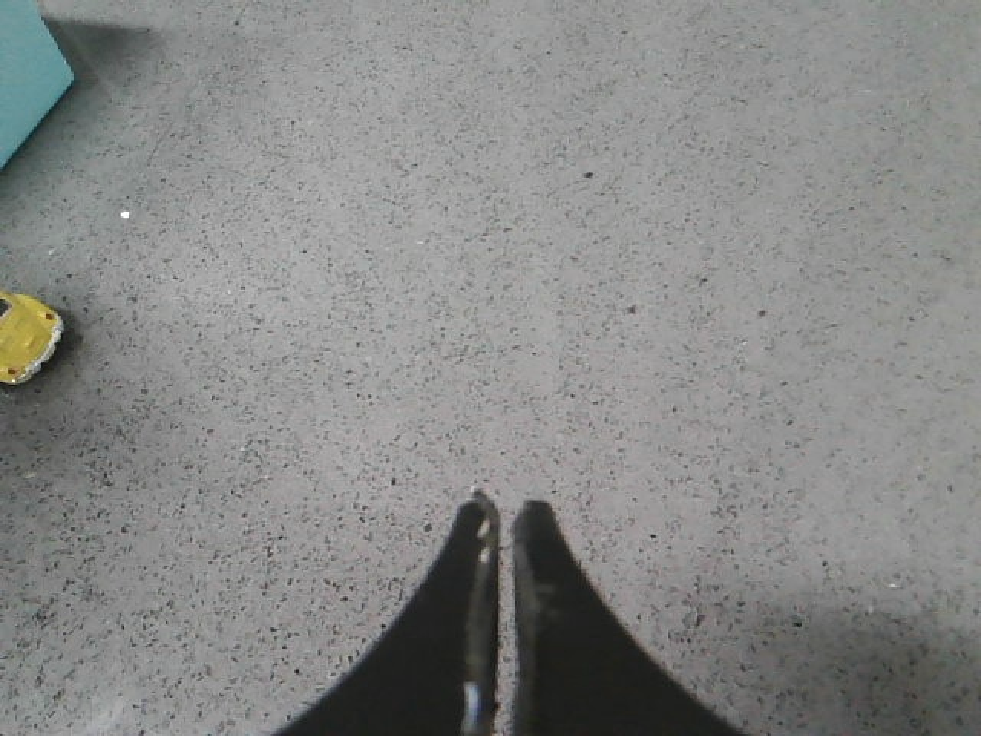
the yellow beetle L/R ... Left
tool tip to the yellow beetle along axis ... 26 cm
